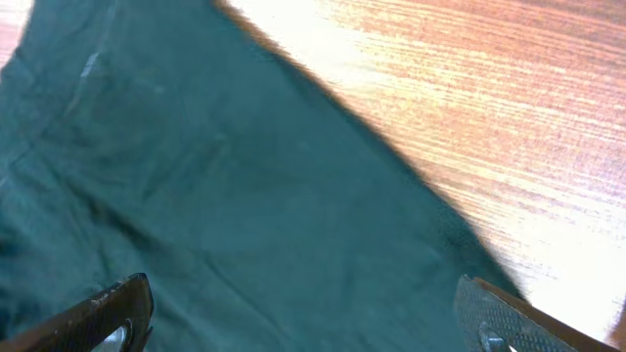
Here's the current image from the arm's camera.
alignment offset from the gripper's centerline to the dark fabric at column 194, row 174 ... 10.8 cm to the left; 5.0 cm down
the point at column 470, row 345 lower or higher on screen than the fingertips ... lower
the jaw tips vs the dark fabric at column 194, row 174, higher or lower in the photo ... lower
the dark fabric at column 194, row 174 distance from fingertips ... 22.7 cm
